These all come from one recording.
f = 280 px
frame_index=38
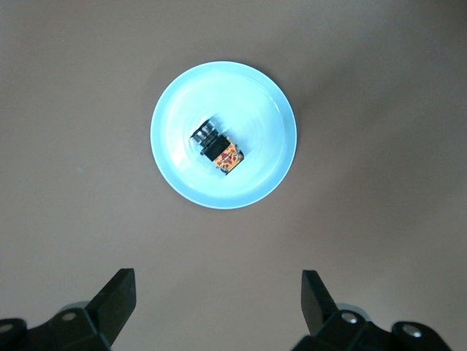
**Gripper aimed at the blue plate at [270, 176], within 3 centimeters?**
nope

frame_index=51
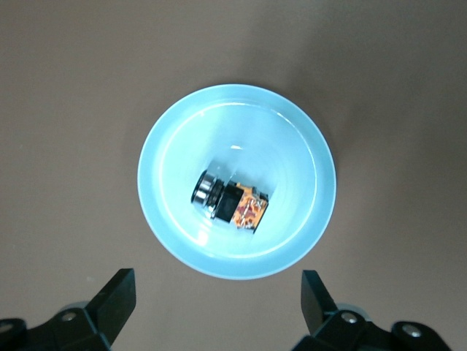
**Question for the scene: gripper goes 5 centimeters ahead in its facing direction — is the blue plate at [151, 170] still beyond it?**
yep

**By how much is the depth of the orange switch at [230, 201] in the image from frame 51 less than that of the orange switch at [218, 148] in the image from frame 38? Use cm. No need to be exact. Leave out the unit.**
10

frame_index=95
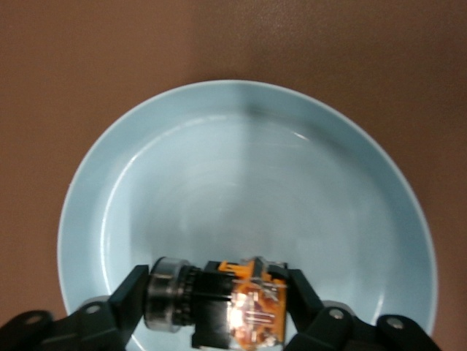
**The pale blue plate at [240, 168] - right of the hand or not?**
yep

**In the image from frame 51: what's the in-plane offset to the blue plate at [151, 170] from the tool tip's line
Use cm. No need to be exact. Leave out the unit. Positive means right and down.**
(-7, -6)

